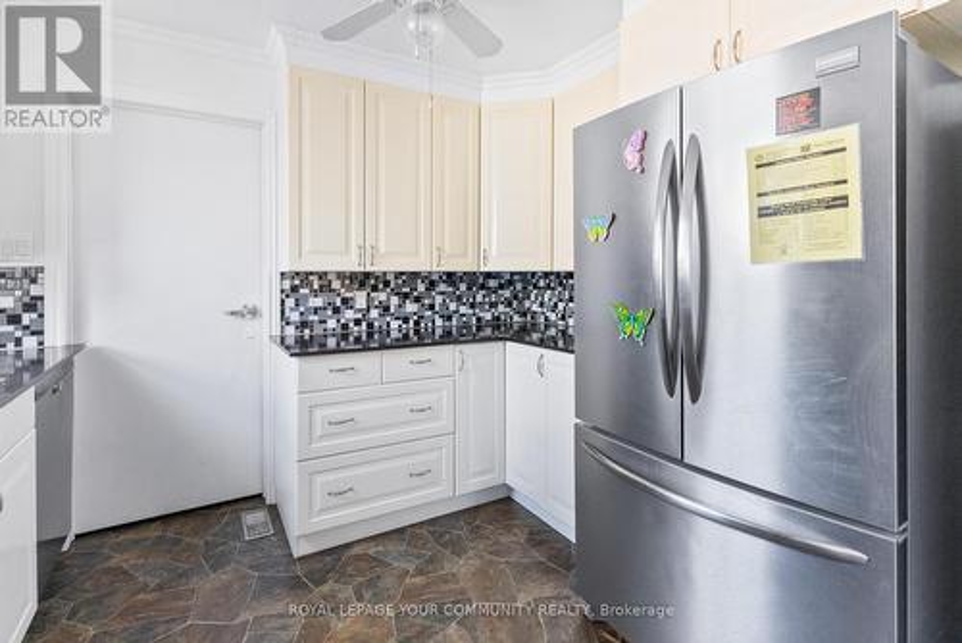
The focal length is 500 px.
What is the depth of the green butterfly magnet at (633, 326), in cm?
146.1
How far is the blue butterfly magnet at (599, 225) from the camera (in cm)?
159.9
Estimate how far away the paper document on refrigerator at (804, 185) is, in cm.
106.0
